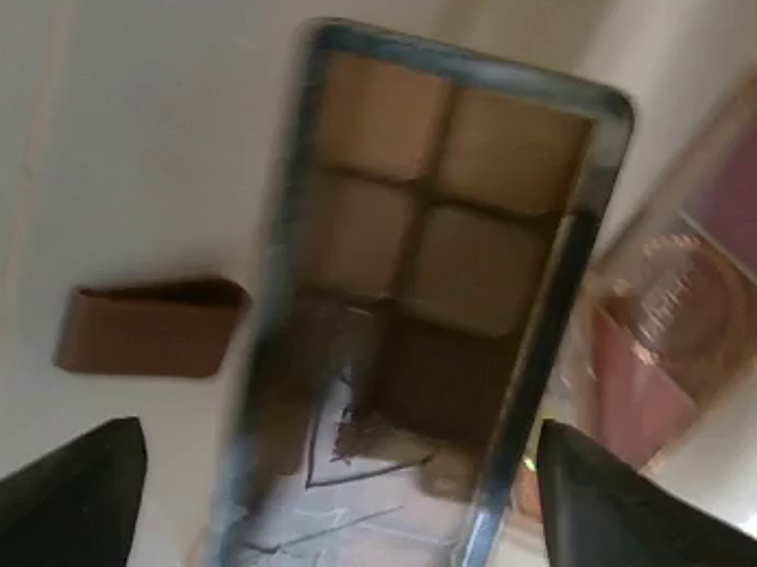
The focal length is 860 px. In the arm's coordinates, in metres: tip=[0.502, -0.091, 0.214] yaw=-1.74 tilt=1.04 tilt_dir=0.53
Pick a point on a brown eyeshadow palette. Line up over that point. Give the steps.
Brown eyeshadow palette: at (406, 363)
Going straight down, the gripper lands at: (337, 443)
Gap right in the image ≈ 0.016 m
Gap up in the image ≈ 0.017 m
Image right, in the arm's axes = (cos(yaw), sin(yaw)) = (cos(-1.74), sin(-1.74)) = (-0.168, -0.986)
Image up, in the arm's axes = (-sin(yaw), cos(yaw)) = (0.986, -0.168)
Move = gap right · image right + gap up · image up = 0.016 · (-0.168, -0.986) + 0.017 · (0.986, -0.168) = (0.014, -0.019) m
New position = tip + move = (0.502, -0.091) + (0.014, -0.019) = (0.516, -0.110) m
Length of the move = √(0.014² + (-0.019)²) = 0.024 m
Lined up to begin with (within 0.02 m)? 0.024 ≥ 0.02, so no
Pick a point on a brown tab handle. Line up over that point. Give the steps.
Brown tab handle: at (151, 328)
Going straight down, the gripper lands at: (337, 443)
Gap right in the image ≈ -0.042 m
Gap up in the image ≈ 0.017 m
Image right, in the arm's axes = (cos(yaw), sin(yaw)) = (cos(-1.74), sin(-1.74)) = (-0.168, -0.986)
Image up, in the arm's axes = (-sin(yaw), cos(yaw)) = (0.986, -0.168)
Move = gap right · image right + gap up · image up = -0.042 · (-0.168, -0.986) + 0.017 · (0.986, -0.168) = (0.024, 0.039) m
New position = tip + move = (0.502, -0.091) + (0.024, 0.039) = (0.526, -0.052) m
Length of the move = √(0.024² + 0.039²) = 0.046 m
Lined up to begin with (within 0.02 m)? 0.046 ≥ 0.02, so no
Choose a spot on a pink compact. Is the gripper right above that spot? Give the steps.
Pink compact: at (755, 243)
Going straight down, the gripper lands at: (337, 443)
Gap right in the image ≈ 0.023 m
Gap up in the image ≈ 0.033 m
Image right, in the arm's axes = (cos(yaw), sin(yaw)) = (cos(-1.74), sin(-1.74)) = (-0.168, -0.986)
Image up, in the arm's axes = (-sin(yaw), cos(yaw)) = (0.986, -0.168)
Move = gap right · image right + gap up · image up = 0.023 · (-0.168, -0.986) + 0.033 · (0.986, -0.168) = (0.029, -0.028) m
New position = tip + move = (0.502, -0.091) + (0.029, -0.028) = (0.531, -0.119) m
Length of the move = √(0.029² + (-0.028)²) = 0.040 m
Lined up (within 0.02 m)? 0.040 ≥ 0.02, so no
